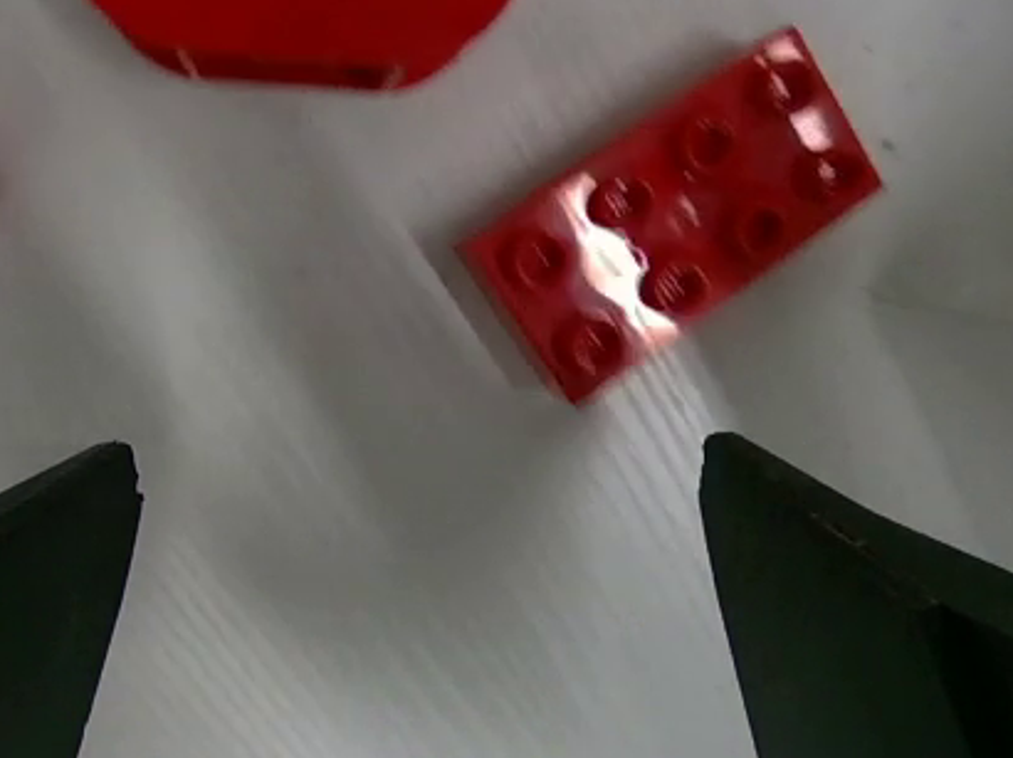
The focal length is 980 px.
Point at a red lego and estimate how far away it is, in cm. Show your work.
Location: (747, 166)
Edges: (517, 324), (840, 104)
Size in the image = sqrt((840 - 517)^2 + (324 - 104)^2) = 391 px
Real size ≈ 6.3 cm
Depth = focal length * real size / size in the image = 980 * 6.3 / 391 = 15.8 cm
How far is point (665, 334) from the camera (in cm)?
15.4
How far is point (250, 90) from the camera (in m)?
0.159
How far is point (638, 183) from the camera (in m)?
0.152
